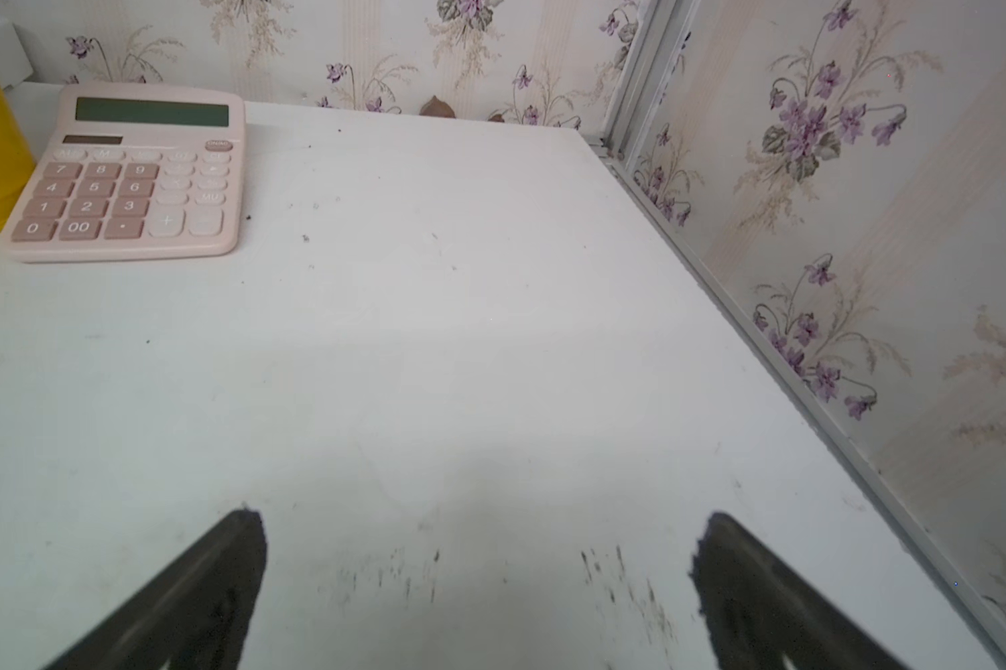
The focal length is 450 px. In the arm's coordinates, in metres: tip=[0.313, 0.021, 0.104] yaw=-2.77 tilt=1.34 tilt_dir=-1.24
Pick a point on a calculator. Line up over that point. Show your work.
Calculator: at (132, 189)
Spot straight below the gripper: (426, 664)
Offset right in the image ≈ -0.210 m
Offset up in the image ≈ 0.214 m
Image right, in the arm's axes = (cos(yaw), sin(yaw)) = (cos(-2.77), sin(-2.77)) = (-0.932, -0.363)
Image up, in the arm's axes = (-sin(yaw), cos(yaw)) = (0.363, -0.932)
Move = offset right * image right + offset up * image up = -0.210 * (-0.932, -0.363) + 0.214 * (0.363, -0.932) = (0.273, -0.123) m
New position = tip + move = (0.313, 0.021) + (0.273, -0.123) = (0.586, -0.102) m
Distance to move = sqrt(0.273^2 + (-0.123)^2) = 0.299 m
Lined up already (within 0.02 m)? 0.299 >= 0.02, so no
